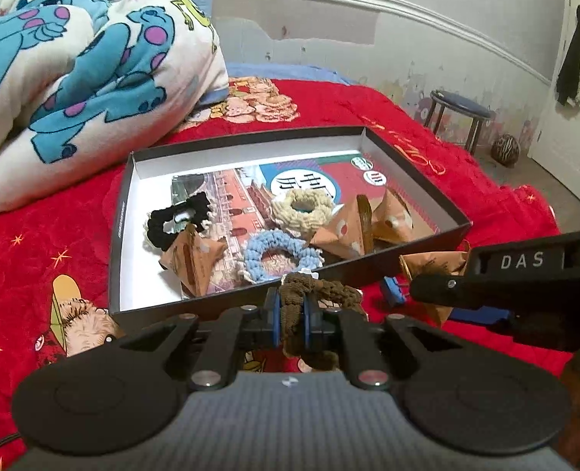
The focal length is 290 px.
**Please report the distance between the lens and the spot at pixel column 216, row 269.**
9 in

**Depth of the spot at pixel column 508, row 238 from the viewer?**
11 in

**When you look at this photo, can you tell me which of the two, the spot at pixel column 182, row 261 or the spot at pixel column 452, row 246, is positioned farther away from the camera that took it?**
The spot at pixel column 452, row 246

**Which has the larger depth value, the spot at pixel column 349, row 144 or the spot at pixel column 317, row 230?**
The spot at pixel column 349, row 144

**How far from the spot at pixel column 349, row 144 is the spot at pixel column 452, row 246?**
8 in

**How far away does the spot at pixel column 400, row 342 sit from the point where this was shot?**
3 in

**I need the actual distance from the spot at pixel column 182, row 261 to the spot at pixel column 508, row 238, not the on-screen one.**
14 in

